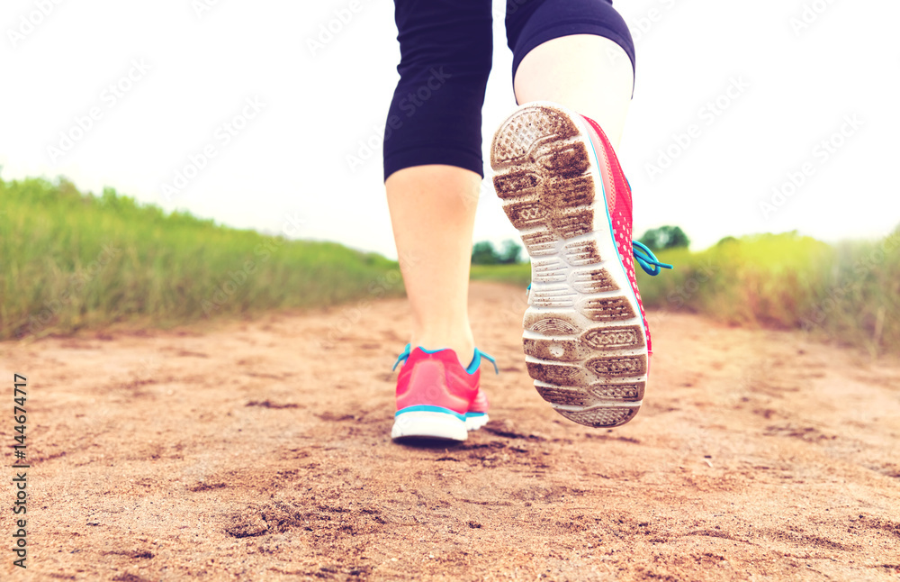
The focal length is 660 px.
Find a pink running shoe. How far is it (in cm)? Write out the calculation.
Location: (577, 264)
Opposite edges: (544, 102), (607, 423)
Size in the image = √((607 − 544)² + (423 − 102)²) = 327 px
Physical size ≈ 26.0 cm
Depth = focal length × physical size / size in the image = 660 × 26.0 / 327 = 52.5 cm
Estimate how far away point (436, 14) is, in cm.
66.7
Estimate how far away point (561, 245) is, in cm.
53.4
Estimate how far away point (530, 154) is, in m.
0.52
